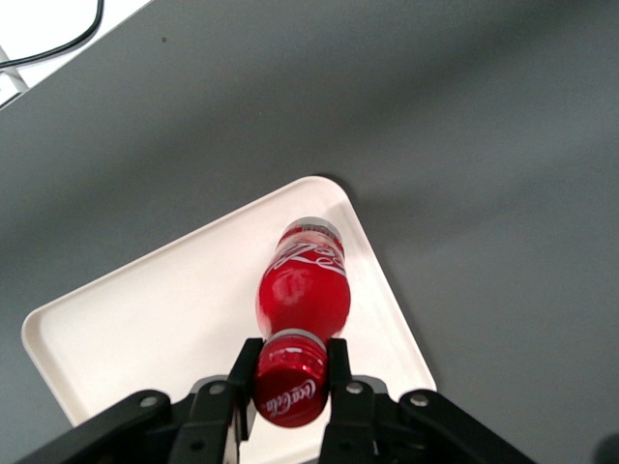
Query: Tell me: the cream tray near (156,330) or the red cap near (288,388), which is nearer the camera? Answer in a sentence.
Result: That would be the red cap.
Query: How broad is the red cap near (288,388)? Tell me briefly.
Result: Roughly 2.3 cm.
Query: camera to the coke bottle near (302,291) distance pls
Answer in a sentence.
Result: The coke bottle near (302,291) sits about 16.8 cm away.
